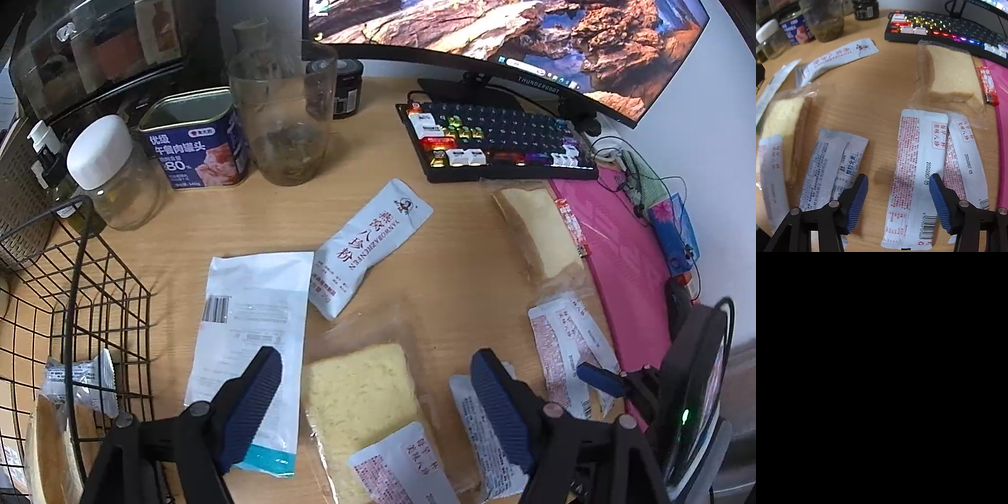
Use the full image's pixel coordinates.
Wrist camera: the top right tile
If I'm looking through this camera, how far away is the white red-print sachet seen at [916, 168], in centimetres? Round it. 12 cm
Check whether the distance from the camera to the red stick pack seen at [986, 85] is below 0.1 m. Nope
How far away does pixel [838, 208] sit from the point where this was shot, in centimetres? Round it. 7 cm
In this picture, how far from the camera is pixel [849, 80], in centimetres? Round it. 19 cm
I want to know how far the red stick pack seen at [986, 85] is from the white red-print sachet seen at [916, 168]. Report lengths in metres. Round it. 0.17 m
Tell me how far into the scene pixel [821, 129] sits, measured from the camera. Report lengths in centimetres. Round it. 16 cm
